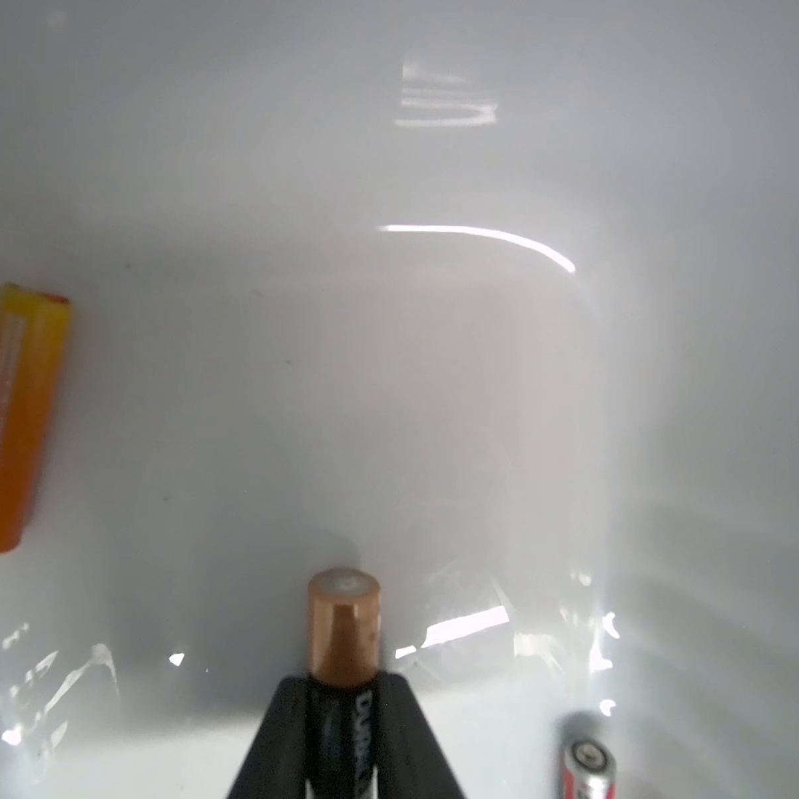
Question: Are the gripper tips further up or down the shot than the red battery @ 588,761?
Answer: up

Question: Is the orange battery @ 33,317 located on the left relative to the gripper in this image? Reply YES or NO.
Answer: YES

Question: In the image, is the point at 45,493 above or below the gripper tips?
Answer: above

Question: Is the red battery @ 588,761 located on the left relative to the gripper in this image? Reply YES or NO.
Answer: NO

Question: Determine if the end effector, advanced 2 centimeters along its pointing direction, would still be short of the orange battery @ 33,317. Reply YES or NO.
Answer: NO

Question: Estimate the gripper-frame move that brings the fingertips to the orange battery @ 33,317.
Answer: left 4.9 centimeters, then up 7.0 centimeters, then forward 0.8 centimeters

